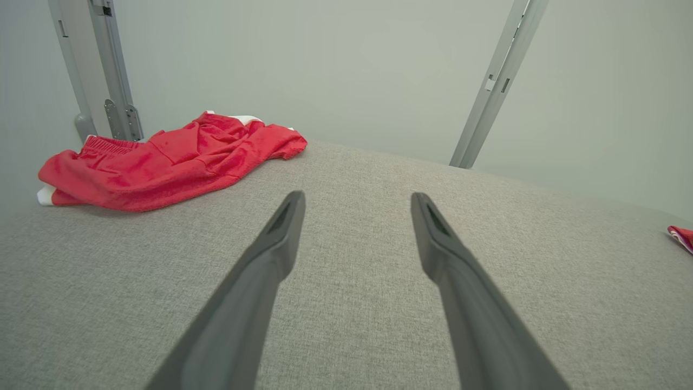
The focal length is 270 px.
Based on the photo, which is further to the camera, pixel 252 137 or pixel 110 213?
pixel 252 137

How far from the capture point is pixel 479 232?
0.988 feet

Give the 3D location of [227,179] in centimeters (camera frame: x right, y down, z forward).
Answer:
(-13.7, -0.8, 30.2)

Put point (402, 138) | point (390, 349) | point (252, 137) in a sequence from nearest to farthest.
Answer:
point (390, 349) → point (252, 137) → point (402, 138)

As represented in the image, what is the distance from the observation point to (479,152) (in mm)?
760

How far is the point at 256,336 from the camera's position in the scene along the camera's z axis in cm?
6.4

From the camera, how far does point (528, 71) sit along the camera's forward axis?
2.100 ft

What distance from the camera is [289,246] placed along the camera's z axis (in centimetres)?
8.4

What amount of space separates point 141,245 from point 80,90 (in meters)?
0.70

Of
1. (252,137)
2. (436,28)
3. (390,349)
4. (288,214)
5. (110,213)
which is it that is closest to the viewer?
(288,214)

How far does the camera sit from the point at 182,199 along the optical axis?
0.874 feet

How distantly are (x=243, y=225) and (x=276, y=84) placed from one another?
56.2 cm

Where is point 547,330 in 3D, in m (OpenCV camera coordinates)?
(0.167, 0.120, 0.211)

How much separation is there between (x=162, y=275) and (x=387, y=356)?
0.591 ft

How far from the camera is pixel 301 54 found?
66.7 cm

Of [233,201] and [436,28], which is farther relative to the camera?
[436,28]

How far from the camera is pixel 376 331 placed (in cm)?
19.3

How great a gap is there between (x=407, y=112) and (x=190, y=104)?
627 mm

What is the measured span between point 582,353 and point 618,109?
0.77 meters

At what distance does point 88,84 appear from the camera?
649mm

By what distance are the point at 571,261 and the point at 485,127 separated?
519 mm

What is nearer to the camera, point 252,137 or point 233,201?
point 233,201

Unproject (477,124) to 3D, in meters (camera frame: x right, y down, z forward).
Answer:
(0.359, -0.169, 0.718)
